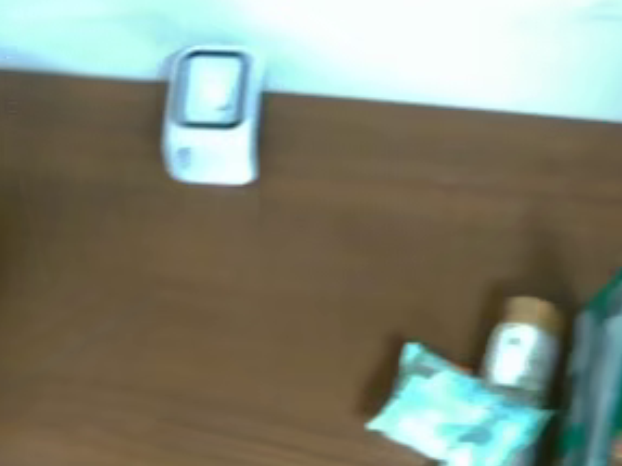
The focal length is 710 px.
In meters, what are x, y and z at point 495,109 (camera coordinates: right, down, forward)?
(0.203, -0.136, 0.789)

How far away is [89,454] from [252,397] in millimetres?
149

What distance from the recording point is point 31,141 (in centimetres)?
80.4

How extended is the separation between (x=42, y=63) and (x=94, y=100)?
91 mm

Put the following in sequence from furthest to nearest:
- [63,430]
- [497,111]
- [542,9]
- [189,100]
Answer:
1. [497,111]
2. [189,100]
3. [542,9]
4. [63,430]

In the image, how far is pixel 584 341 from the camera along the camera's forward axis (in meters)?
0.582

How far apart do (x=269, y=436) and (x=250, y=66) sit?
37.2cm

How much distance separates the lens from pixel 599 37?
686 millimetres

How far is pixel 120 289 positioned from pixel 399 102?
0.371 metres

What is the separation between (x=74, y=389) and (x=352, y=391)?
0.253 m

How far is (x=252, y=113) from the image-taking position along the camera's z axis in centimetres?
72.0

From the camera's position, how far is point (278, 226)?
72.0 centimetres

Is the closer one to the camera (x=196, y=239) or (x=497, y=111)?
(x=196, y=239)

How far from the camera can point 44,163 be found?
0.784 m

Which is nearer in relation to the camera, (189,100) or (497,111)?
(189,100)

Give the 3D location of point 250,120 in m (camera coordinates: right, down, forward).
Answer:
(-0.062, -0.113, 0.715)

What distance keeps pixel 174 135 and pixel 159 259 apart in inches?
4.97

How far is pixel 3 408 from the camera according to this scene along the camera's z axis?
62.5 centimetres

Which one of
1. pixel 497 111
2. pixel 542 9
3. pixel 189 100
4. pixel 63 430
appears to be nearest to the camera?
pixel 63 430

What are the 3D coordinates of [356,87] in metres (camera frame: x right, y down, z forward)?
(0.050, -0.163, 0.801)

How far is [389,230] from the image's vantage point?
71.1 cm

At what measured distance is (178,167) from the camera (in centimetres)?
74.1

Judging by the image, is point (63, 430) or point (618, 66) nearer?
point (63, 430)
